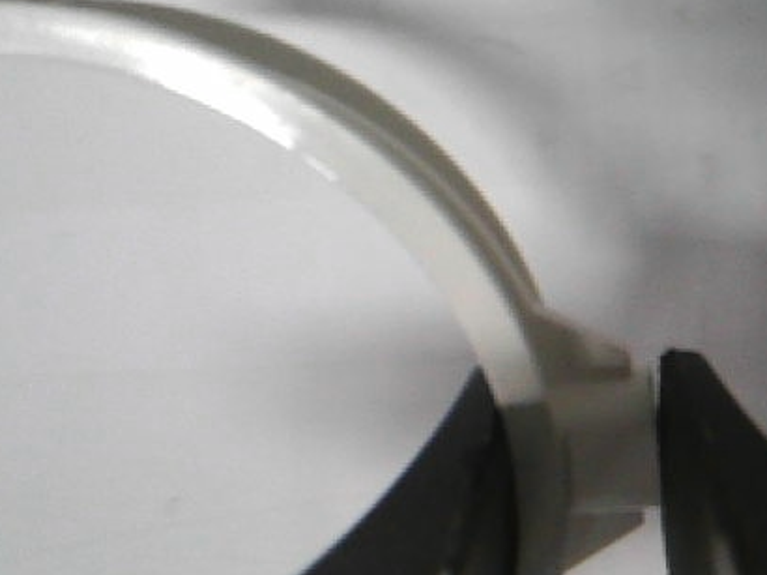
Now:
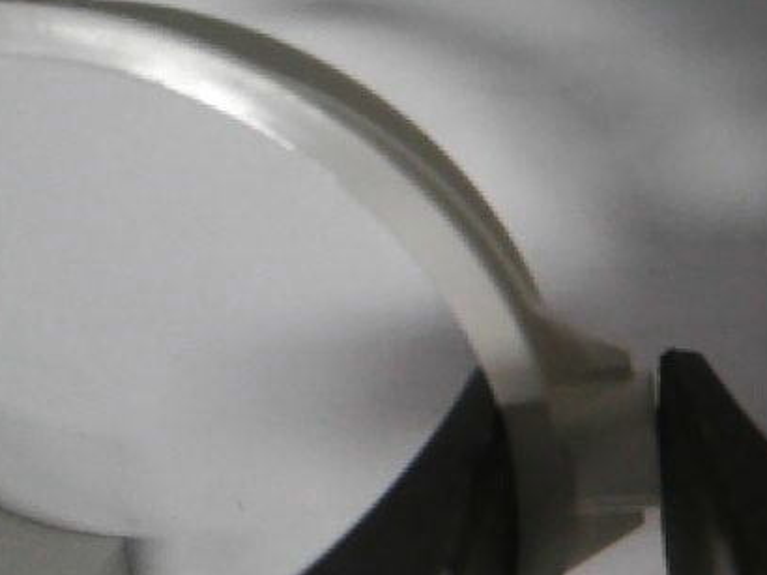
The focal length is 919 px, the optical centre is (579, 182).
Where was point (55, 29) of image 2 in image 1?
moved
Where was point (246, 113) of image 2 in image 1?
moved
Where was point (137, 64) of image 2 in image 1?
moved
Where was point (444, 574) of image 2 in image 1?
on the gripper
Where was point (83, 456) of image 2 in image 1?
out of view
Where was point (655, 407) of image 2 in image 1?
on the gripper
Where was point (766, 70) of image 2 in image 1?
out of view
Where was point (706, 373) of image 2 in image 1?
on the gripper
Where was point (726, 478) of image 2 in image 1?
on the gripper
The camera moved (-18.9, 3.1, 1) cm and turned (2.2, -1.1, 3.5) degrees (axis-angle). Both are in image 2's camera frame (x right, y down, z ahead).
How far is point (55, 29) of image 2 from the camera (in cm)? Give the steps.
In image 1: it moved, so can't triangulate
Estimated depth ≈ 9.7 cm
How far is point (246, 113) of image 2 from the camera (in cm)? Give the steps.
In image 1: it moved, so can't triangulate
Estimated depth ≈ 9.7 cm
